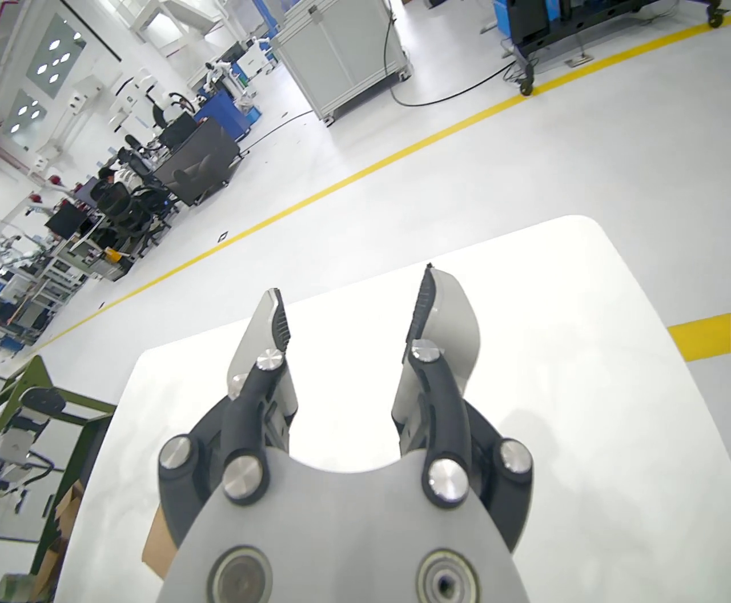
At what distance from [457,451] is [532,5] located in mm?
2273

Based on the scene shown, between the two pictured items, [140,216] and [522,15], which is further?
[140,216]

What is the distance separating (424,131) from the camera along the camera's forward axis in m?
1.850

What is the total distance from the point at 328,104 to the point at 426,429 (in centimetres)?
327.9

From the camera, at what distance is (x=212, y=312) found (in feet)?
6.027

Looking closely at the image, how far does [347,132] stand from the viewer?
253.0 cm

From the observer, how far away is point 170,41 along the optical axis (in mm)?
4609

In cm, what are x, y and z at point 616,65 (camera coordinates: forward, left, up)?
(123.7, -135.8, 116.1)

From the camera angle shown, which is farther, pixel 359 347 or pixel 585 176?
pixel 585 176

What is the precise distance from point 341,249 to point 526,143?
42.57 inches

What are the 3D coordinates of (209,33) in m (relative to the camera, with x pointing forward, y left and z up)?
(4.752, 2.793, 4.797)

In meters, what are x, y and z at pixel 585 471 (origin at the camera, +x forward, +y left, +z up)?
(0.202, -0.186, -0.150)

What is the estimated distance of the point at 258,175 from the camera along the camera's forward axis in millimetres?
3010

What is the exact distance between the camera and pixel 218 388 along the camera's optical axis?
49.5 centimetres

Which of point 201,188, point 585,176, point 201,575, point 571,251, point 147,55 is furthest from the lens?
point 147,55

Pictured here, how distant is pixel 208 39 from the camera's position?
478.2 centimetres

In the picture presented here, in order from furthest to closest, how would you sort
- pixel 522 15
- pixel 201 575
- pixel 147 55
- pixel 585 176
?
pixel 147 55 > pixel 522 15 > pixel 585 176 > pixel 201 575

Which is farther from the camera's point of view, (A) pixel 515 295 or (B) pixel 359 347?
(B) pixel 359 347

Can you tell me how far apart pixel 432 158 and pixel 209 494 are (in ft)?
5.991

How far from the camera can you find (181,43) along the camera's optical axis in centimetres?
459.8

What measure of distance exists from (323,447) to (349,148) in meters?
2.402

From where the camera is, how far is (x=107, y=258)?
126.94 inches

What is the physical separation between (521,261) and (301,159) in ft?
9.218
